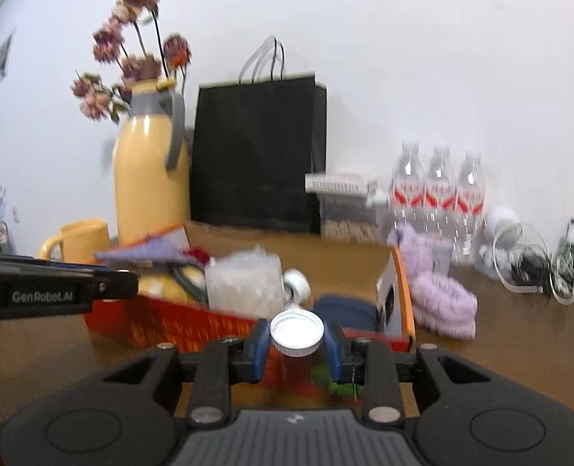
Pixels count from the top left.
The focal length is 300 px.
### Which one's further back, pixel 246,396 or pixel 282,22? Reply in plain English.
Comparing how far pixel 246,396 and pixel 282,22 are from the camera, the farther is pixel 282,22.

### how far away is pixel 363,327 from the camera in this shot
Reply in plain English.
Relative to the camera, pixel 363,327 sits at a depth of 25.1 cm.

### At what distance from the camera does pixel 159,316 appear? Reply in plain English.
In this image, the depth of pixel 159,316 is roughly 22.9 cm.

